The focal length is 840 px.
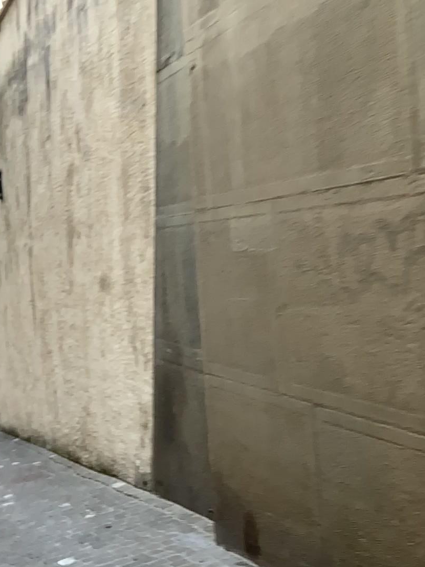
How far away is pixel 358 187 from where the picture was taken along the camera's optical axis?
318 cm

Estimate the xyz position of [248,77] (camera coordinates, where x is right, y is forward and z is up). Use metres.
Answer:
(0.17, 3.89, 0.95)

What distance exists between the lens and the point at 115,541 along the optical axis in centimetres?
491

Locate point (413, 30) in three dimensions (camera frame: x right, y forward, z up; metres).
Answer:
(0.66, 2.81, 0.83)

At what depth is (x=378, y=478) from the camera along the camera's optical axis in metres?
3.24

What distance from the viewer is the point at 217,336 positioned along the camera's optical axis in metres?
4.56

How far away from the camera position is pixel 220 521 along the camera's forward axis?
15.5 feet

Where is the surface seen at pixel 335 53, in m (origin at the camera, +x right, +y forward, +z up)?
(0.47, 3.23, 0.87)

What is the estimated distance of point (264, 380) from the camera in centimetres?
403

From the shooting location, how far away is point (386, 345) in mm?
3125

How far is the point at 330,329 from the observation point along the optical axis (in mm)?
3450

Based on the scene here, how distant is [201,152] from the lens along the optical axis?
4.54 m
